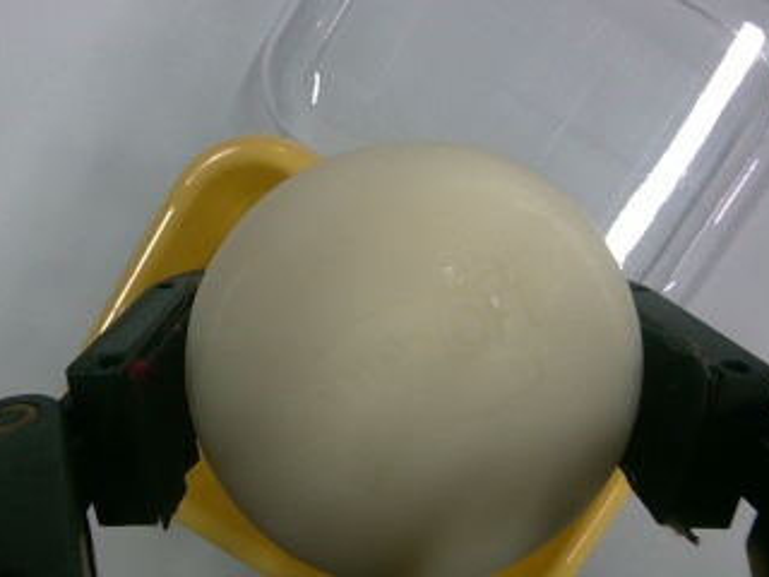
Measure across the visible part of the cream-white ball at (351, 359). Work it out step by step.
Physical size ~ 6.6 cm
Endpoints: (188, 359), (640, 359)
Size in pixels = 640 - 188 = 452 px
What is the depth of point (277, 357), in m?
0.070
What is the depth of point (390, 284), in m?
0.067
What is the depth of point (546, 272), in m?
0.068
